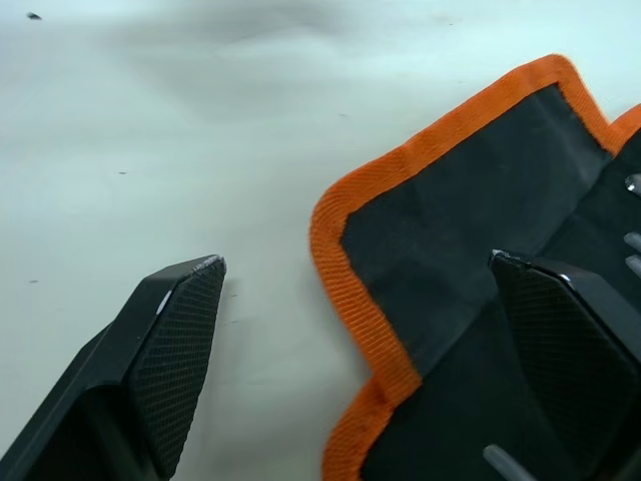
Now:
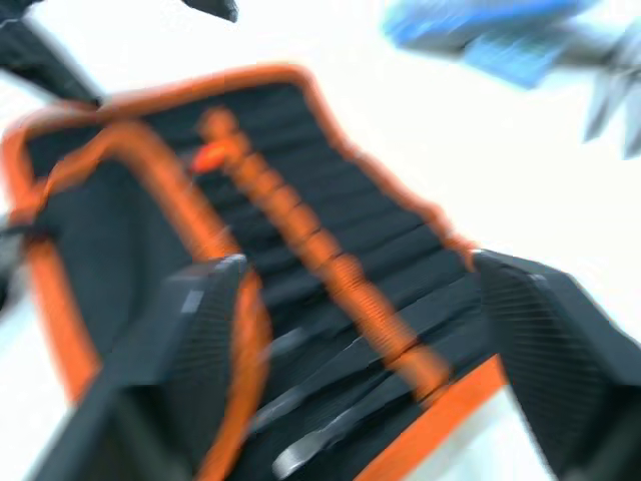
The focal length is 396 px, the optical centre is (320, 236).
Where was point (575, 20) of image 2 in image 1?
out of view
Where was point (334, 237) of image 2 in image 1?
out of view
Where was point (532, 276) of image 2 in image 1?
on the gripper
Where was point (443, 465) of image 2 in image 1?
out of view
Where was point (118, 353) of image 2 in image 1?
on the gripper
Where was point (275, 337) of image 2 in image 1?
moved
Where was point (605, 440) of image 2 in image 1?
on the gripper
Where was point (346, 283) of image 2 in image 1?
out of view
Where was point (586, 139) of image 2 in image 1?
out of view
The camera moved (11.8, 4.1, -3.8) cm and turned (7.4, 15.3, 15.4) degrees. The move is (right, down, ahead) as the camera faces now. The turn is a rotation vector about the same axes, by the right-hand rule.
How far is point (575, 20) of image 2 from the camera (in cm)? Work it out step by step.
Same point in image 1: out of view, so can't triangulate
Estimated depth ~ 36.8 cm
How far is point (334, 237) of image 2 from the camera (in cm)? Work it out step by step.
Same point in image 1: out of view, so can't triangulate
Estimated depth ~ 17.5 cm
